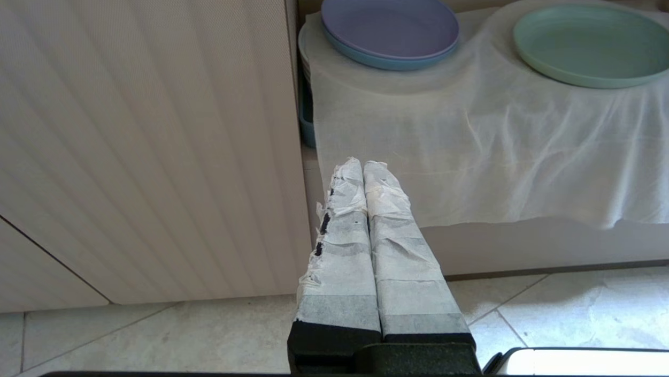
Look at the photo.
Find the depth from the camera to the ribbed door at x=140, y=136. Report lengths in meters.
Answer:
Maybe 0.370 meters.
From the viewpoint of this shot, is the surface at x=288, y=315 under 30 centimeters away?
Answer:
no
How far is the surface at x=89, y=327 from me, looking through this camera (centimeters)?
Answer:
Estimated at 69.5 centimeters.
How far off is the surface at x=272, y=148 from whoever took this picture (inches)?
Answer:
Estimated at 15.5 inches.
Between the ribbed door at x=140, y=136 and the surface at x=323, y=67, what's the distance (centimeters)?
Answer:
22.8 centimeters or so.
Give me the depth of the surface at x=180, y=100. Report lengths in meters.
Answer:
Approximately 0.339 meters.
